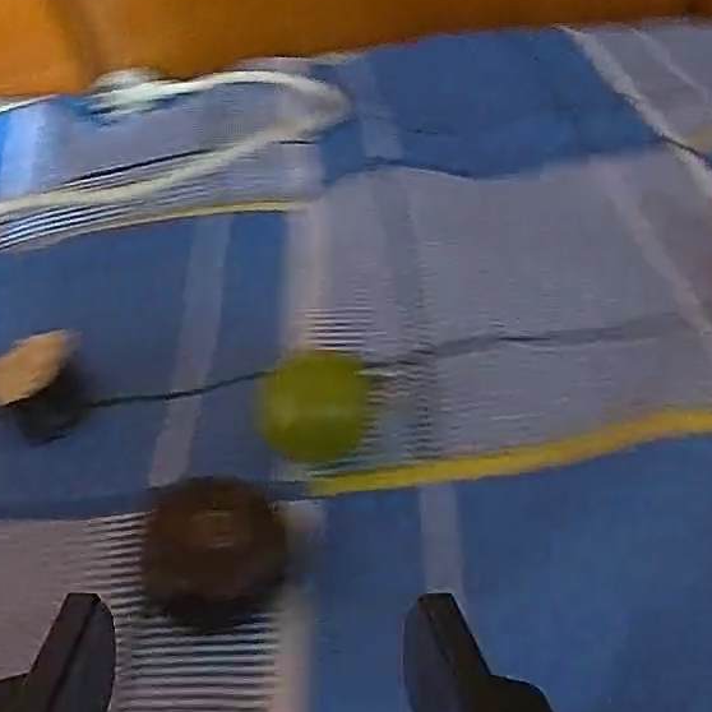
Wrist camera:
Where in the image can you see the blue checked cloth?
(x=656, y=660)

